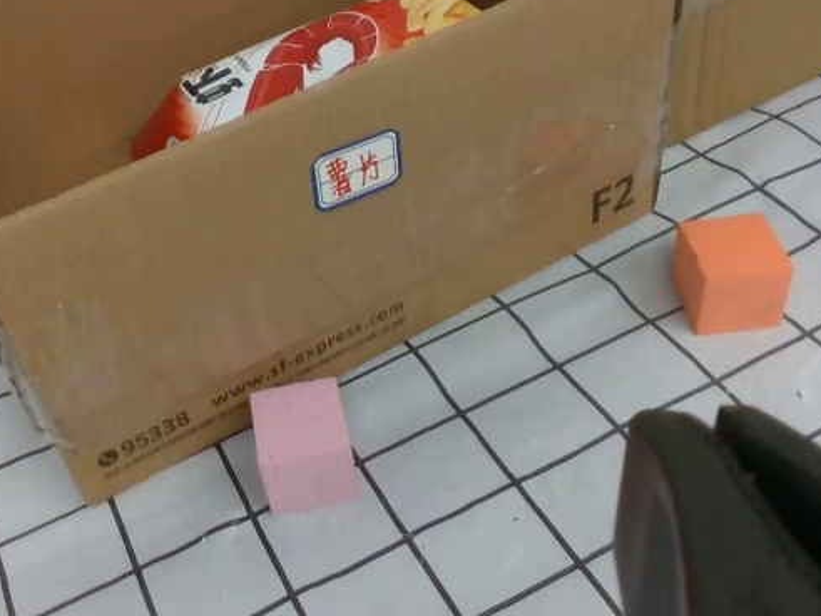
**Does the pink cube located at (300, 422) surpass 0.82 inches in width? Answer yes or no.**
yes

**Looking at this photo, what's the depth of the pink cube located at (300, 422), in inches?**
approx. 15.4 inches

